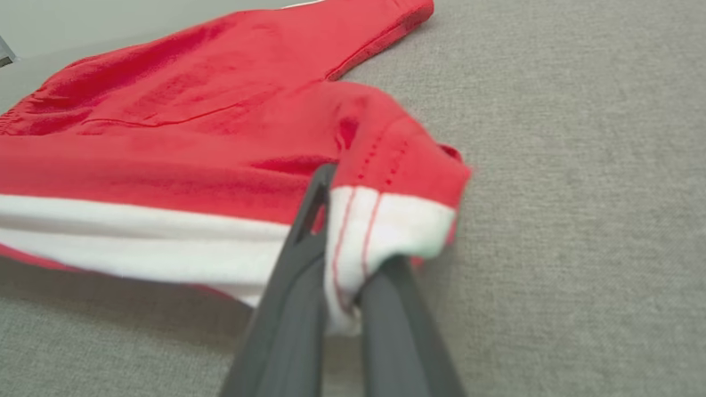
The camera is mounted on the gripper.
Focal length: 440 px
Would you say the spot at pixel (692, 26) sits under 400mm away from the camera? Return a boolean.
True
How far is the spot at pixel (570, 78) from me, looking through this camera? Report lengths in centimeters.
About 21cm from the camera.
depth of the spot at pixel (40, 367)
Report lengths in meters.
Estimated at 0.18m.
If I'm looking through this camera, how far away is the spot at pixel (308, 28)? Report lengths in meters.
I'd estimate 0.31m.
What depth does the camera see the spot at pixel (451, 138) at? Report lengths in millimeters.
Somewhere near 204mm.
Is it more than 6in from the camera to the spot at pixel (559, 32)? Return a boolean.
True
